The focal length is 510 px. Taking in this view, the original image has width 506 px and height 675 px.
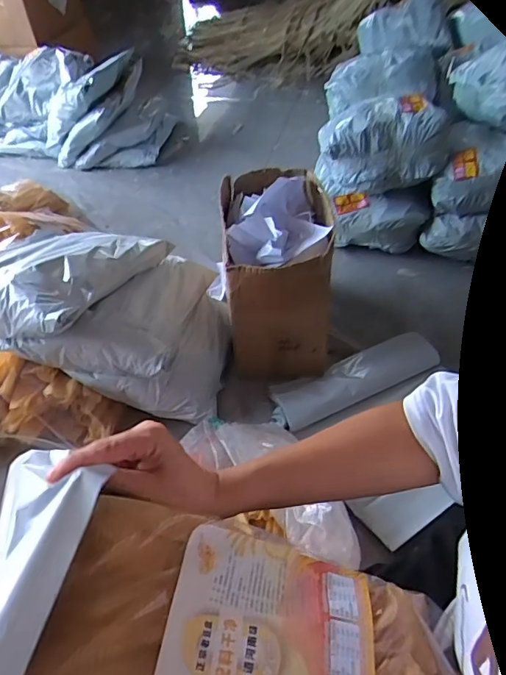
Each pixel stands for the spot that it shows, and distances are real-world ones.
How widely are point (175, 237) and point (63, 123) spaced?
1.895 feet

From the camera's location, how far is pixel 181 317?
1.033 metres

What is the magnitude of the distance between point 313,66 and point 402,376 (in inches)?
69.17

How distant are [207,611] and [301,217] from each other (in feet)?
2.765

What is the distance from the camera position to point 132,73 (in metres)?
1.787

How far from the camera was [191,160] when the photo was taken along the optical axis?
1834mm

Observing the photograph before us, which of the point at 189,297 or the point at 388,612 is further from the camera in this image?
the point at 189,297

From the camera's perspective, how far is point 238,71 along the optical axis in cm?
233.9

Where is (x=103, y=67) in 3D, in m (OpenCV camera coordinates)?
(-0.506, -0.914, 1.726)

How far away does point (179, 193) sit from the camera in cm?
168.8

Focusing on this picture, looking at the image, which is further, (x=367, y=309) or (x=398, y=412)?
(x=367, y=309)

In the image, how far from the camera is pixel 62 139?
172.1 centimetres

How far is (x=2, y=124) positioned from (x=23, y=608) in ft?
6.362

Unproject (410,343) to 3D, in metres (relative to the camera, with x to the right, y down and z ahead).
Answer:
(0.355, 0.014, 1.147)

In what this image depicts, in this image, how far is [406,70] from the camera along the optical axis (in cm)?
139.9

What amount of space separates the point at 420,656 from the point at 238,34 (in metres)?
2.802

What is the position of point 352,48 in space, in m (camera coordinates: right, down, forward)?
(0.422, -1.224, 2.164)

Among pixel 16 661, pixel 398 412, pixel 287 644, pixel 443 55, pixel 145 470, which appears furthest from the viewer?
pixel 443 55

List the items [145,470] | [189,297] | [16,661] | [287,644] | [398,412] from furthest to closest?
[189,297]
[398,412]
[145,470]
[287,644]
[16,661]

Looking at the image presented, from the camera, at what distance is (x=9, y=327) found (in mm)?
881

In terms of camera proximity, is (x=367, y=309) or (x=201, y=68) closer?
(x=367, y=309)

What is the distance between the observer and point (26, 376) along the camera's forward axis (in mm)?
986

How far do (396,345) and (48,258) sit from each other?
0.744 m
